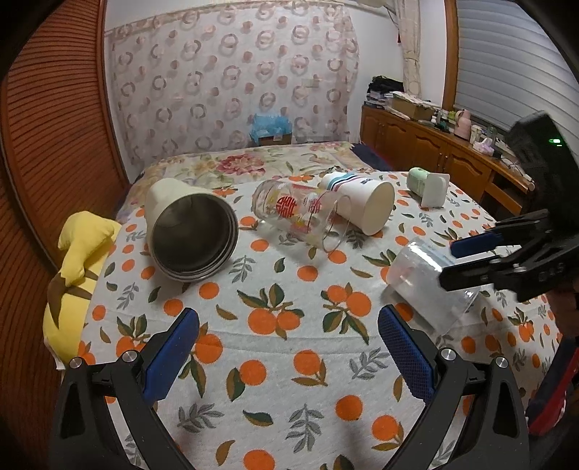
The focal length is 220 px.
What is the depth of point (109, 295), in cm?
19.2
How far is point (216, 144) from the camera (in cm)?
186.8
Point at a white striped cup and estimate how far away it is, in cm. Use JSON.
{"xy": [366, 203], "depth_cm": 23.0}
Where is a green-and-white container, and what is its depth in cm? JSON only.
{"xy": [429, 186], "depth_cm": 30.5}
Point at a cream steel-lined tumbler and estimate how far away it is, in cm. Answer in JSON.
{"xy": [188, 231], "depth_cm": 24.5}
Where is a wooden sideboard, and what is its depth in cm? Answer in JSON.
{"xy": [445, 152], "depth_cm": 115.6}
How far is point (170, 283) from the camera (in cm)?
21.2
